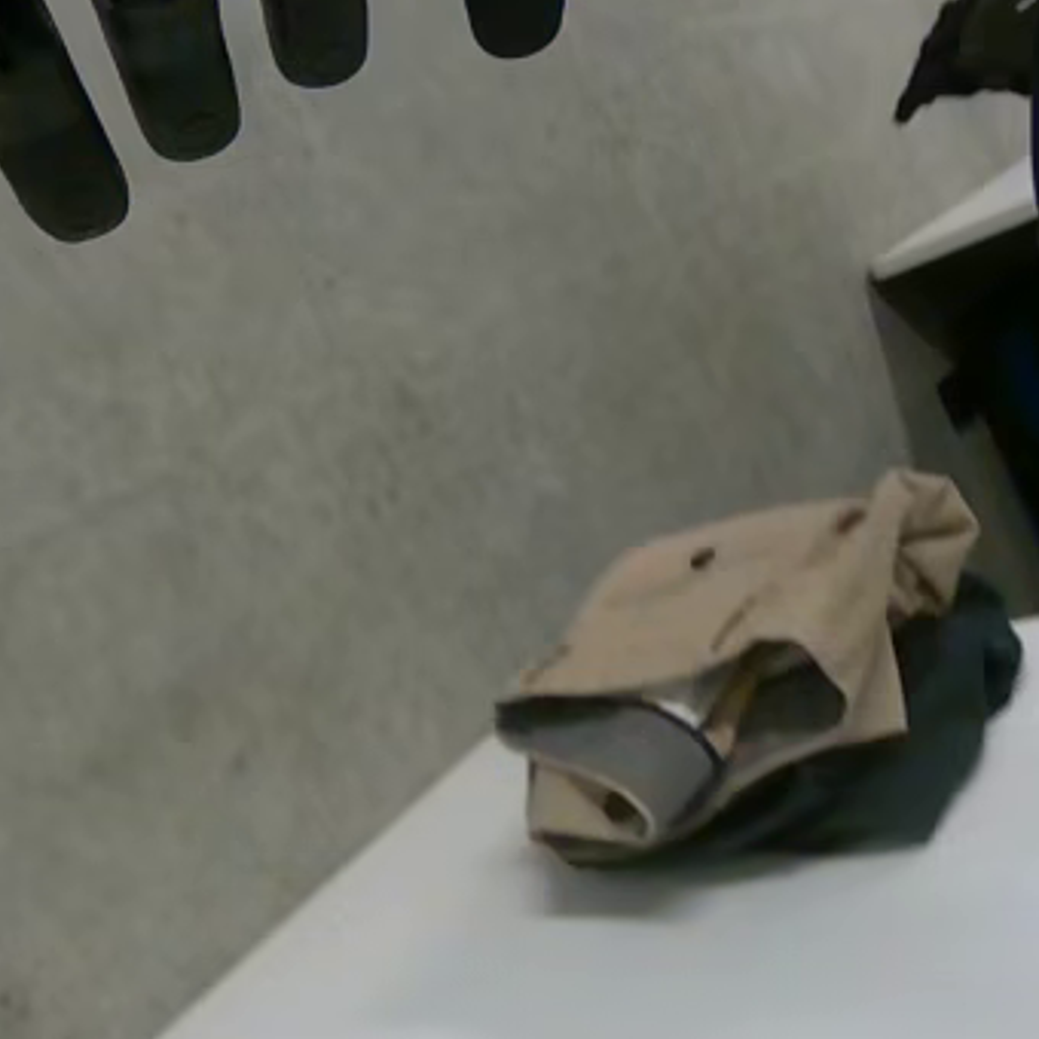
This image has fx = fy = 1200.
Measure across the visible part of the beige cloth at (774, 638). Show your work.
Real span ≈ 25.7 cm
Edge pixels: (528, 752), (969, 548)
Span in pixels = √((969 − 528)² + (752 − 548)²) = 486 px
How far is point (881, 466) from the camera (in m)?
1.603
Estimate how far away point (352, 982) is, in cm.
67.0
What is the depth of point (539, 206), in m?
1.185
